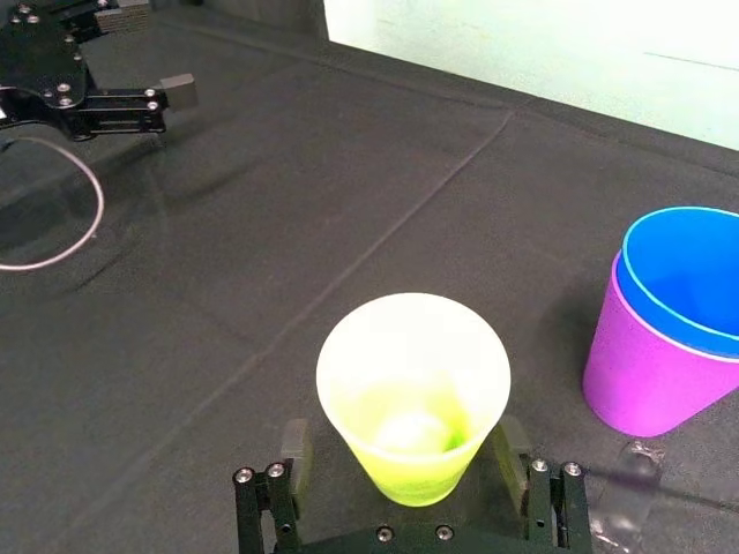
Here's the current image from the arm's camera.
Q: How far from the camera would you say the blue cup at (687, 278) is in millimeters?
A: 195 mm.
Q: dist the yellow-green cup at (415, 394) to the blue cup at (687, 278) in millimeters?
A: 128 mm.
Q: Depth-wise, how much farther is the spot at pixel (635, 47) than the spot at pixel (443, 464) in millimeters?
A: 441 mm.
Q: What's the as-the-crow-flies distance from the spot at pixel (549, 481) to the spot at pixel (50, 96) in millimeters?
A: 300 mm.
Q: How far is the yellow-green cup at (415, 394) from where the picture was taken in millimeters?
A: 203 mm.
